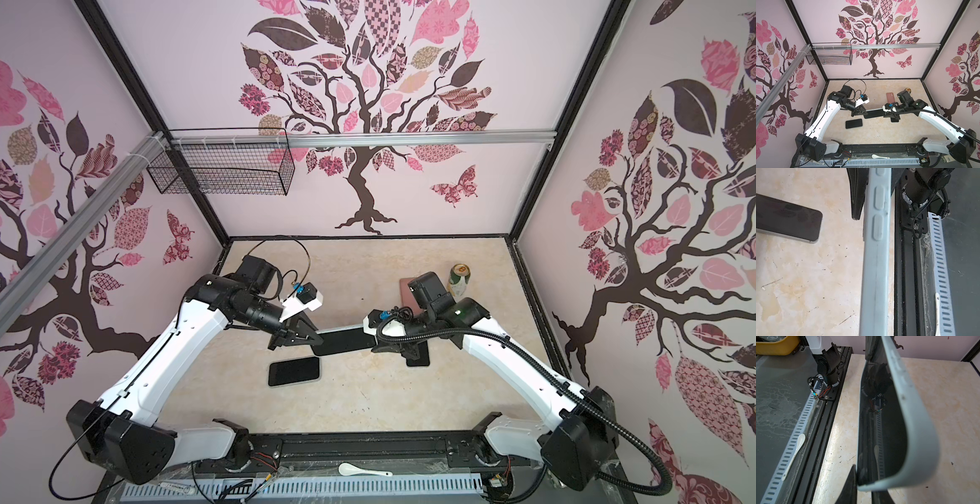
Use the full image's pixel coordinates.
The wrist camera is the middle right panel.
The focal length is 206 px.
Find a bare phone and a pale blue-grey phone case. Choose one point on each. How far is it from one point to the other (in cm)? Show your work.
Bare phone: pixel (778, 217), depth ≈ 39.3 cm
Pale blue-grey phone case: pixel (876, 271), depth ≈ 8.1 cm
Gap across the image ≈ 18.7 cm
Depth gap = 39.3 − 8.1 = 31.2 cm
Total distance = √(gap across the image² + depth gap²) = √(18.7² + 31.2²) = 36.4 cm
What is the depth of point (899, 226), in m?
0.492
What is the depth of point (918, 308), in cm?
41.4
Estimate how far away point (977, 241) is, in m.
0.554
